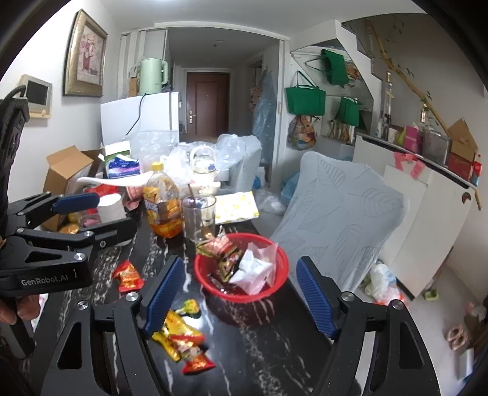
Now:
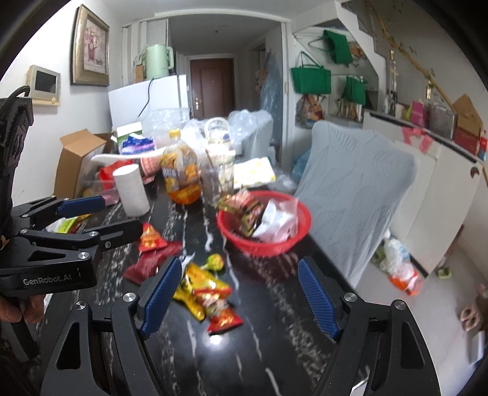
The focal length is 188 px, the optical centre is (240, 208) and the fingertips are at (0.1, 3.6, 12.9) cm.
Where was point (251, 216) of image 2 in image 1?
[228, 263]
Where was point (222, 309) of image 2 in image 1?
[195, 355]
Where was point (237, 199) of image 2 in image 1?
[215, 245]
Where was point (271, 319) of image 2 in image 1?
[242, 364]
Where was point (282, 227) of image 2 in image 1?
[259, 275]
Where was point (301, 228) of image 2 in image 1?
[278, 275]
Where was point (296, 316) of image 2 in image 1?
[265, 362]
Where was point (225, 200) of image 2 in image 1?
[203, 244]
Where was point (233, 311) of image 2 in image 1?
[206, 356]
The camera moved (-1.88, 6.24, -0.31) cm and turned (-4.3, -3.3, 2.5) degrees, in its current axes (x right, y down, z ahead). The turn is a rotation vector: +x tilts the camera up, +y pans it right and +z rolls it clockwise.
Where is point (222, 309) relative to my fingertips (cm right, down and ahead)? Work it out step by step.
In image 1: (195, 355)
Lens distortion: too large to triangulate
Estimated depth ≈ 22.2 cm
Right of the camera ≈ -2.3 cm
Down from the camera ≈ 13.3 cm
From the fingertips = (right, down, depth) - fingertips = (-2.3, 13.3, 22.2) - (0.1, 3.6, 12.9) = (-2.4, 9.7, 9.3) cm
Would closing now pinch that exact spot? no
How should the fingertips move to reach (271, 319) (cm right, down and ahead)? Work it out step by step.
In image 1: (242, 364)
Lens distortion: too large to triangulate
Estimated depth ≈ 23.5 cm
Right of the camera ≈ 4.5 cm
Down from the camera ≈ 16.2 cm
From the fingertips = (right, down, depth) - fingertips = (4.5, 16.2, 23.5) - (0.1, 3.6, 12.9) = (4.4, 12.6, 10.6) cm
Would closing now pinch that exact spot? no
